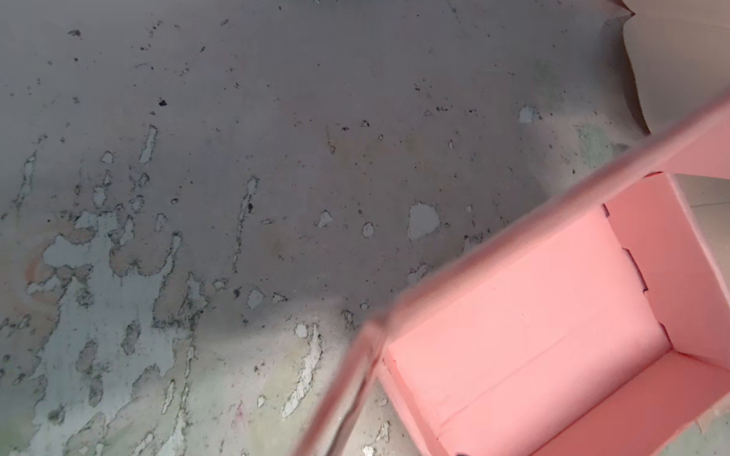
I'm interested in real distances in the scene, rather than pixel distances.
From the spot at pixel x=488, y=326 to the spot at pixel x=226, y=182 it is 15.1 centimeters.
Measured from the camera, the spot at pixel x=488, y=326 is 21.7 centimeters away.
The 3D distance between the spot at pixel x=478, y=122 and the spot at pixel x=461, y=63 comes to 3.5 centimeters.
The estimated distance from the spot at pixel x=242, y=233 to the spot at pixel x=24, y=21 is 11.8 centimeters.
